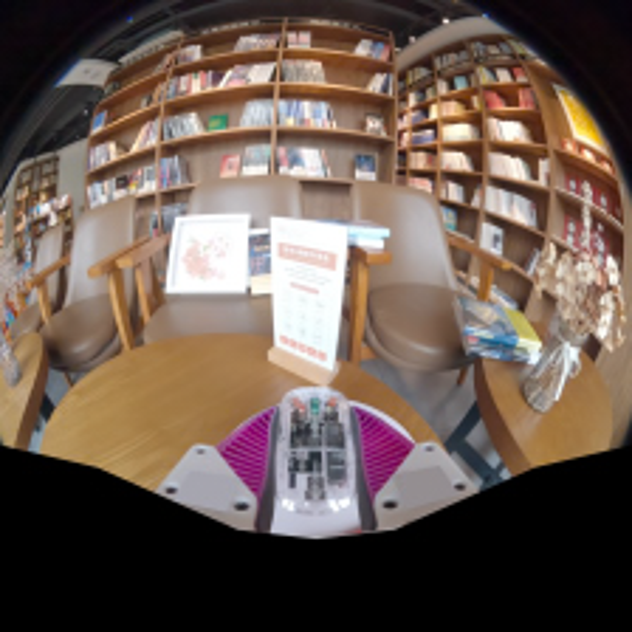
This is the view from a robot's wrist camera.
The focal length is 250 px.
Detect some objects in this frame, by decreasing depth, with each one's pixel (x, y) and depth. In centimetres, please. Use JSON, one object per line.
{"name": "book", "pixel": [450, 218], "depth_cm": 250.3}
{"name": "book", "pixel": [492, 238], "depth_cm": 179.7}
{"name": "book", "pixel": [365, 165], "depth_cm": 162.8}
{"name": "book", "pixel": [229, 165], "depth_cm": 158.0}
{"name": "book", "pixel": [215, 122], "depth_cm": 133.2}
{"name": "book", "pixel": [258, 238], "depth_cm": 81.8}
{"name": "white framed picture", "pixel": [210, 252], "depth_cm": 79.6}
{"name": "brown leather chair", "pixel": [407, 320], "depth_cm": 71.2}
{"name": "brown leather chair", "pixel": [162, 317], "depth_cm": 65.5}
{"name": "book", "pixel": [376, 244], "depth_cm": 61.6}
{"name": "book", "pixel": [368, 229], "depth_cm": 61.2}
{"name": "white menu sign", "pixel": [308, 258], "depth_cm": 28.8}

